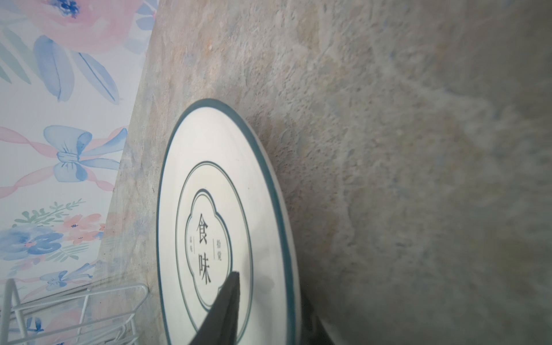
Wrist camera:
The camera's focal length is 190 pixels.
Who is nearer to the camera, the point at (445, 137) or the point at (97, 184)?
The point at (445, 137) is nearer the lens.
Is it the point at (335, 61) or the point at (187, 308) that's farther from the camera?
The point at (187, 308) is deeper.
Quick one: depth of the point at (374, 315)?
0.073 metres or so.
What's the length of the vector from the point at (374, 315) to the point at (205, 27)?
roughly 0.208 metres
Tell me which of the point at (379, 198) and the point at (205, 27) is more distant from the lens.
The farther one is the point at (205, 27).
